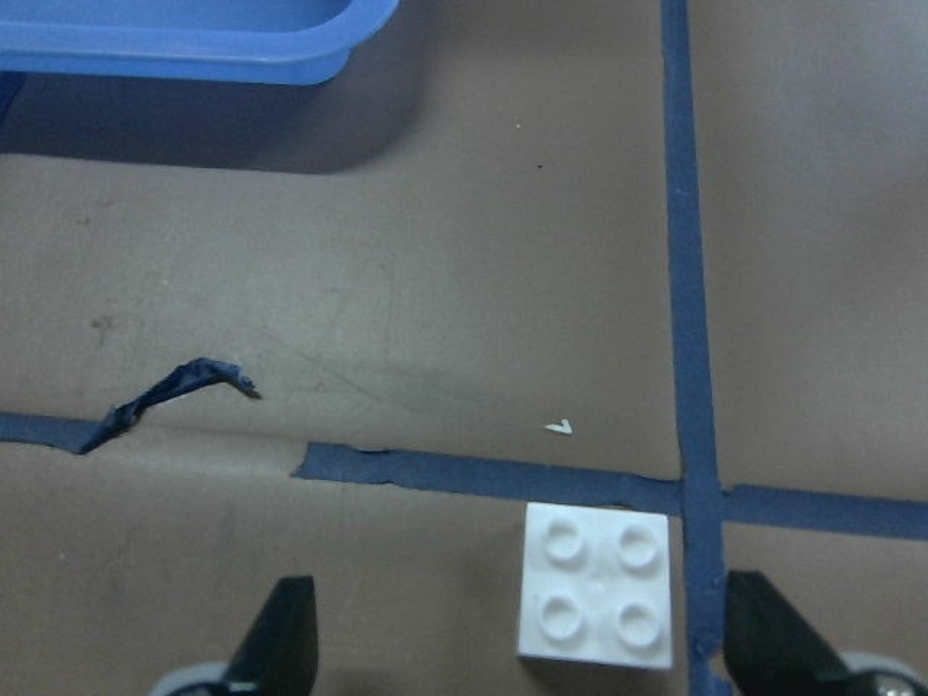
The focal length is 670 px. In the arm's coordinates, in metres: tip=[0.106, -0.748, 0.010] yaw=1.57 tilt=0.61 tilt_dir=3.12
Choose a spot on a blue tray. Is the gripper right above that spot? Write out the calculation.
Blue tray: pixel (176, 57)
Spot straight below the gripper: (516, 590)
Offset right in the image ≈ -0.097 m
Offset up in the image ≈ 0.150 m
Image right, in the arm's axes = (cos(yaw), sin(yaw)) = (cos(1.57), sin(1.57)) = (0.001, 1.000)
Image up, in the arm's axes = (-sin(yaw), cos(yaw)) = (-1.000, 0.001)
Move = offset right × image right + offset up × image up = -0.097 × (0.001, 1.000) + 0.150 × (-1.000, 0.001) = (-0.150, -0.097) m
New position = tip + move = (0.106, -0.748) + (-0.150, -0.097) = (-0.044, -0.845) m
Length of the move = √((-0.150)² + (-0.097)²) = 0.179 m
Lined up (within 0.02 m)? 0.179 ≥ 0.02, so no
